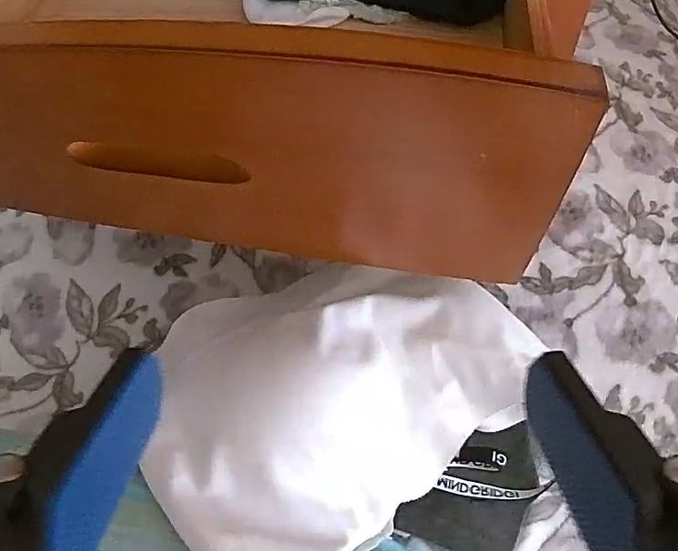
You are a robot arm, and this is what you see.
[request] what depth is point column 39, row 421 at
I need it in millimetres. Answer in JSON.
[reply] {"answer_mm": 387}
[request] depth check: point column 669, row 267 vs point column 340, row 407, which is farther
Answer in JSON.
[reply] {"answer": "point column 669, row 267"}
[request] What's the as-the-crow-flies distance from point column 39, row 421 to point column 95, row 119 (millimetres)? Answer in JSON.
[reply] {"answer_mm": 274}
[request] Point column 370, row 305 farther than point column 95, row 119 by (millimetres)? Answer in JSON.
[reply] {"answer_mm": 96}
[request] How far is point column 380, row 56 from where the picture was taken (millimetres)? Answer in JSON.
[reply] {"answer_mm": 181}
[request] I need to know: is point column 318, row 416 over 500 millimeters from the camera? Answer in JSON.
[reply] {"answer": false}
